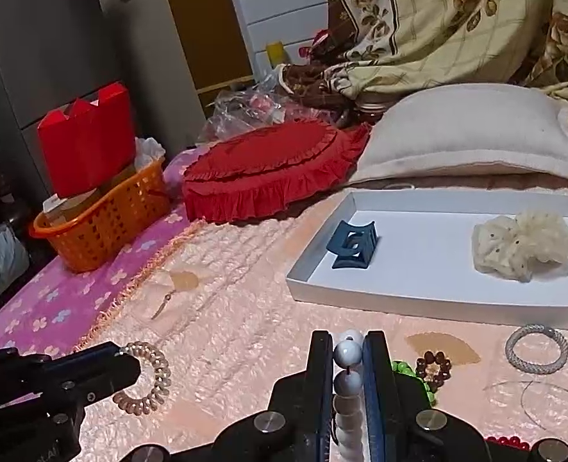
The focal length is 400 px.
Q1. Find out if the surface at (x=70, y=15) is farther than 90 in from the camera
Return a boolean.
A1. false

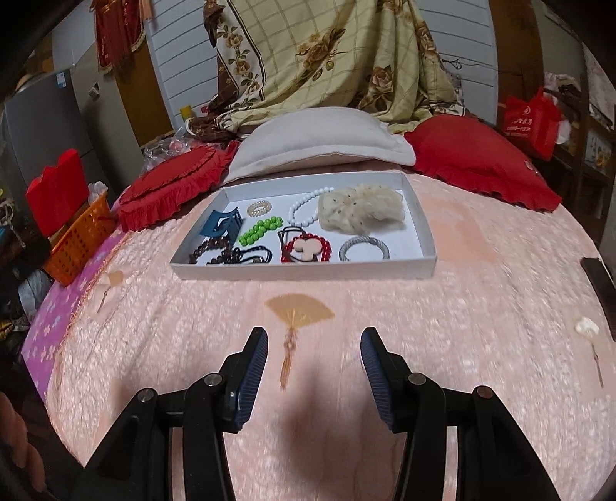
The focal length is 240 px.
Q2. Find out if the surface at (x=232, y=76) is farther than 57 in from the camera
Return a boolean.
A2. false

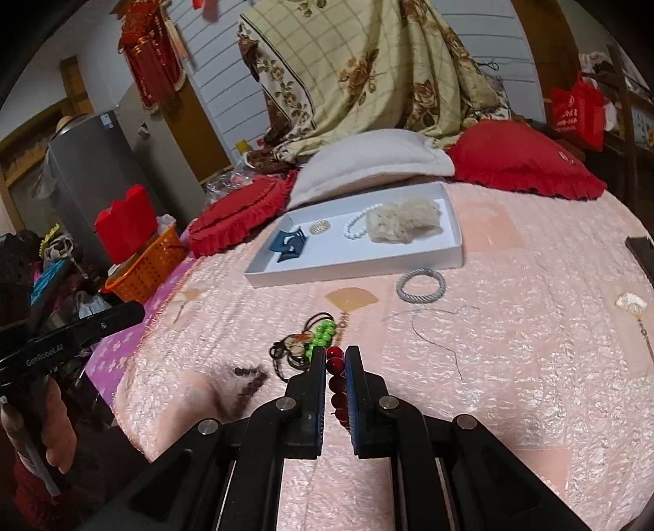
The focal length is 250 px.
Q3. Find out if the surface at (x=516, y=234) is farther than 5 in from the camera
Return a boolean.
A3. true

